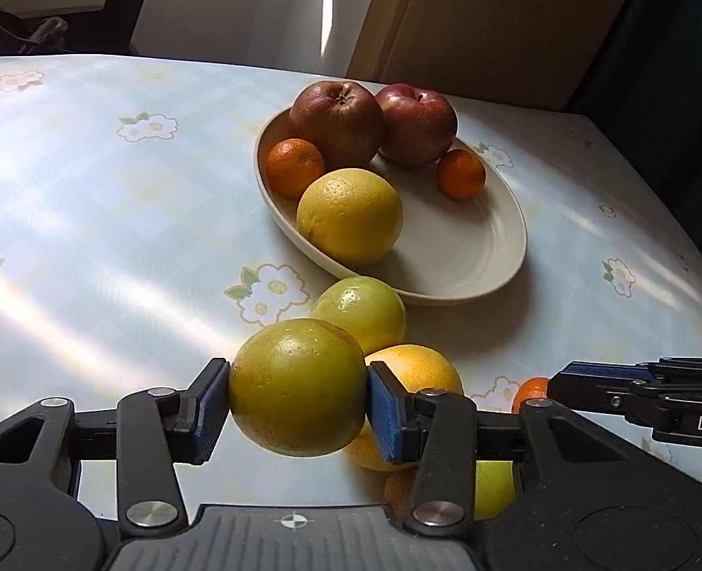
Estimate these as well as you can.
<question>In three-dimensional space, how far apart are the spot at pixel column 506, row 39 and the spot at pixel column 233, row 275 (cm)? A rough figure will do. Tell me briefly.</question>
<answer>Roughly 44 cm.</answer>
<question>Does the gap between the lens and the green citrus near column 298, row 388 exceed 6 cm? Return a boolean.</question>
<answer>true</answer>
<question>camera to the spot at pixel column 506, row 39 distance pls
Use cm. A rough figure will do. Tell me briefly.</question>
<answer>About 50 cm.</answer>
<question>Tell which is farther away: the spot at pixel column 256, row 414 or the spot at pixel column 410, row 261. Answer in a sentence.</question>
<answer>It would be the spot at pixel column 410, row 261.</answer>
